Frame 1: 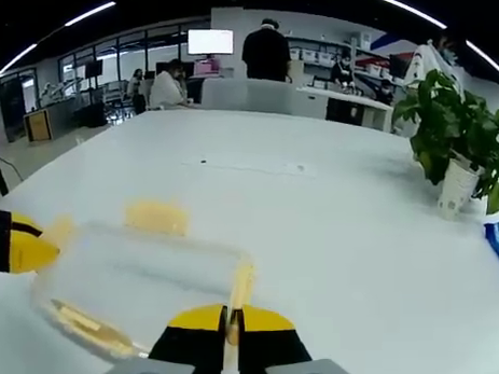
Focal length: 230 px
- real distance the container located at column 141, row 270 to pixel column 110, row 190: 22.0 centimetres
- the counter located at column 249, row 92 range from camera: 99.8 centimetres
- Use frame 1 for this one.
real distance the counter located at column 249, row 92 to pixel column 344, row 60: 402.0 centimetres
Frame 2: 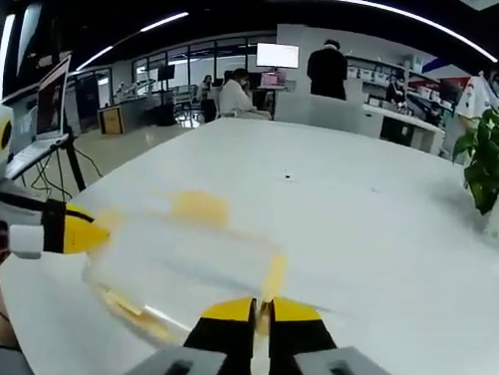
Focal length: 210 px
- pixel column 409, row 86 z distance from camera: 312.1 centimetres
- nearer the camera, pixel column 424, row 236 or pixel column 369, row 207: Pixel column 424, row 236
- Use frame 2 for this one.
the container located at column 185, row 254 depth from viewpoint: 27.5 centimetres
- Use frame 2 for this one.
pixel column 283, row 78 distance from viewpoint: 274.6 centimetres
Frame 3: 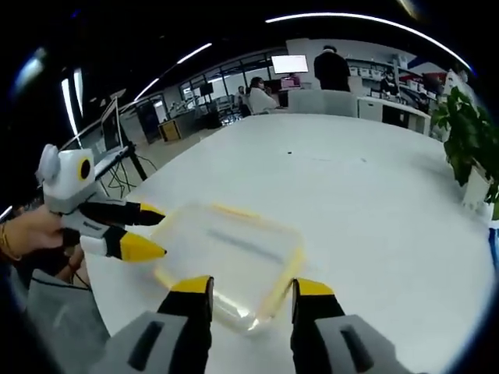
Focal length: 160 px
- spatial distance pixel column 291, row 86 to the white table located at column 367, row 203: 292.1 centimetres
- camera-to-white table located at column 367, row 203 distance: 24.1 centimetres
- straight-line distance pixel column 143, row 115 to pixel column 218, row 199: 640.7 centimetres
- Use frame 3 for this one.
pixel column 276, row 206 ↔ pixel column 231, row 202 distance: 9.1 centimetres
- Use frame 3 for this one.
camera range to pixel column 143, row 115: 446.1 centimetres
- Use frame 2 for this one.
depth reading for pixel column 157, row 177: 48.2 centimetres
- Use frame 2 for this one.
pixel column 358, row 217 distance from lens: 34.1 centimetres
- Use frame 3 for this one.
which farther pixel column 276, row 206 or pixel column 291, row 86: Pixel column 291, row 86
